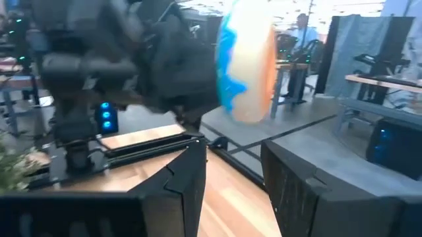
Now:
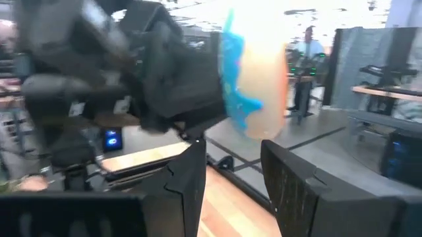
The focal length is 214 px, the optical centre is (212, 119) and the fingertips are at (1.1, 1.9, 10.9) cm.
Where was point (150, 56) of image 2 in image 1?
[160, 43]
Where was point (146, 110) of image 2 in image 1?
[151, 90]
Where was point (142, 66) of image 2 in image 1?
[151, 51]
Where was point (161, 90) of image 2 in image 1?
[166, 73]
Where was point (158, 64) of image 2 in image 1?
[165, 50]
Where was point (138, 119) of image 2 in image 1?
[142, 98]
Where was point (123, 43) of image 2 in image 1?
[139, 29]
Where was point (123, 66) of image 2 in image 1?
[137, 48]
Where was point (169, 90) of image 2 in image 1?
[172, 73]
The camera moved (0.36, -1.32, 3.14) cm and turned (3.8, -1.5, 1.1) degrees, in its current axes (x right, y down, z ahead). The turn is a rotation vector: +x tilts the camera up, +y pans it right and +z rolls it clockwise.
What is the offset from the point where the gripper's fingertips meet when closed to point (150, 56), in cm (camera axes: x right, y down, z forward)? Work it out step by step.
In image 1: (160, 43)
Lens distortion: small
Corrected for the turn = (160, 43) rotated by (-3.8, 1.5, -1.1) degrees = (166, 60)
Parallax in x = 166 - 150 = 16 px
Pixels from centre = 166 - 212 = -46 px
Depth = (focal length * move right - pixels from centre * move ahead) / parallax = (214 * 0.36 - (-46) * 3.14) / 16 = (77.04 - (-144.44)) / 16 = 221.48 / 16 = 13.8 cm
Right of the camera = (x - centre x) * depth / focal length = (150 - 212) * 13.8 / 214 = -4.0 cm
Down from the camera = (y - centre y) * depth / focal length = (56 - 119) * 13.8 / 214 = -4.1 cm
From the fingertips = (right, down, depth) - fingertips = (-4.0, -4.1, 13.8) - (1.1, 1.9, 10.9) = (-5.1, -6.0, 2.9) cm
Between the fingers? no
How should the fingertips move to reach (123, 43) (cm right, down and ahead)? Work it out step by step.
In image 1: (139, 29)
Lens distortion: small
Corrected for the turn = (139, 29) rotated by (-3.8, 1.5, -1.1) degrees = (145, 47)
Parallax in x = 145 - 123 = 22 px
Pixels from centre = 145 - 212 = -67 px
Depth = (focal length * move right - pixels from centre * move ahead) / parallax = (214 * 0.36 - (-67) * 3.14) / 22 = (77.04 - (-210.38)) / 22 = 287.42 / 22 = 13.1 cm
Right of the camera = (x - centre x) * depth / focal length = (123 - 212) * 13.1 / 214 = -5.4 cm
Down from the camera = (y - centre y) * depth / focal length = (43 - 119) * 13.1 / 214 = -4.7 cm
From the fingertips = (right, down, depth) - fingertips = (-5.4, -4.7, 13.1) - (1.1, 1.9, 10.9) = (-6.5, -6.6, 2.2) cm
Between the fingers? no
